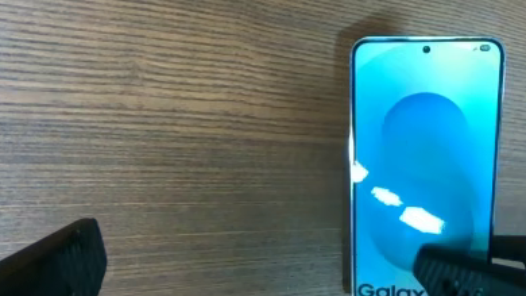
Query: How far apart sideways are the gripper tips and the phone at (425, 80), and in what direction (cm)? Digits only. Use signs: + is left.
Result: -4.8
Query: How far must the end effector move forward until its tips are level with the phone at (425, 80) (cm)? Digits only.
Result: 10.6
